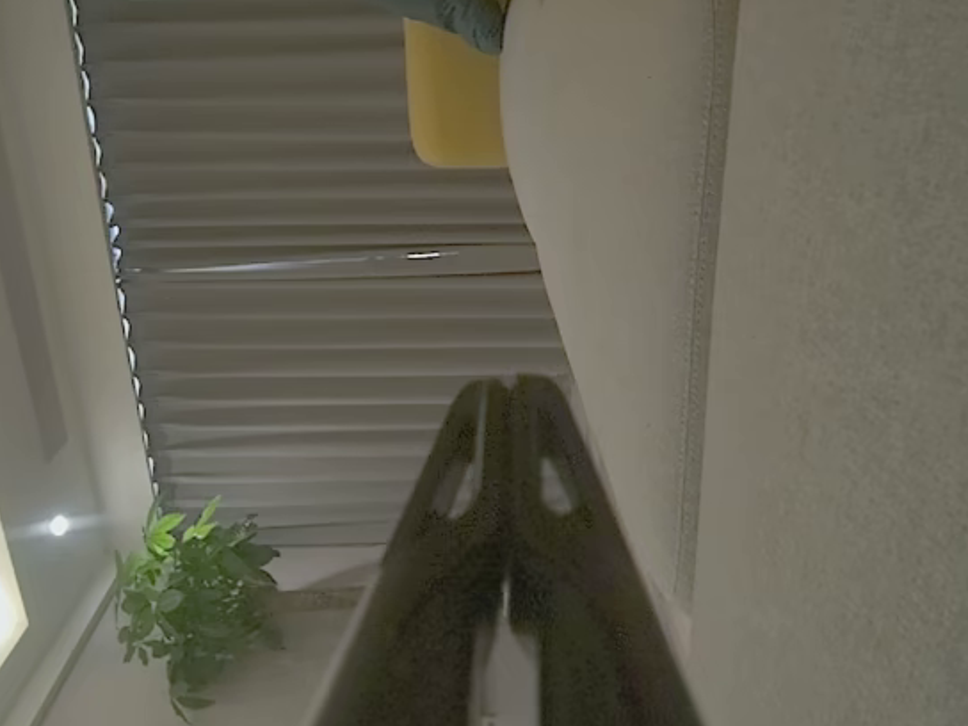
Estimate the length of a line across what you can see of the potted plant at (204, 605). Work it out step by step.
Real span ≈ 65.9 cm
Endpoints: (144, 534), (244, 652)
Span in pixels = √((244 - 144)² + (652 - 534)²) = 155 px
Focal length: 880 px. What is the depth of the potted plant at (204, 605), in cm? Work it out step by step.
Depth = focal length × real span / span in pixels = 880 × 65.9 / 155 = 374.1 cm
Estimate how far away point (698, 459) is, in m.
0.678
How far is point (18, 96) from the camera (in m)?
3.566
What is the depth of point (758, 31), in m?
0.348
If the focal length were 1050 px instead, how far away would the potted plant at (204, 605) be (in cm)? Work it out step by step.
Depth = focal length × real span / span in pixels = 1050 × 65.9 / 155 = 446.4 cm
